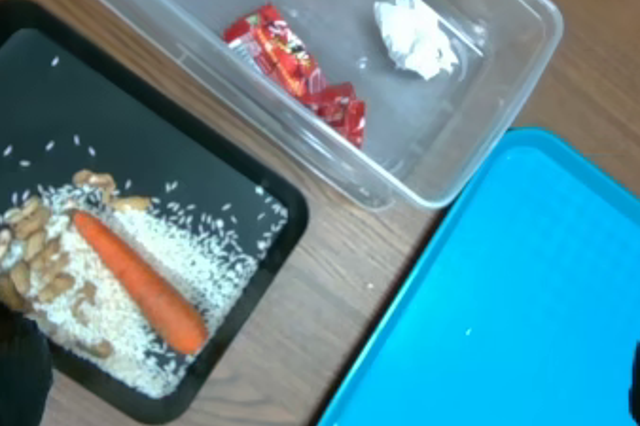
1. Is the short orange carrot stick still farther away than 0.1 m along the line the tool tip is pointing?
Yes
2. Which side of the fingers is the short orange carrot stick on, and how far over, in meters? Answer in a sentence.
For the fingers to line up with the short orange carrot stick, the hand should shift 0.124 m to the left.
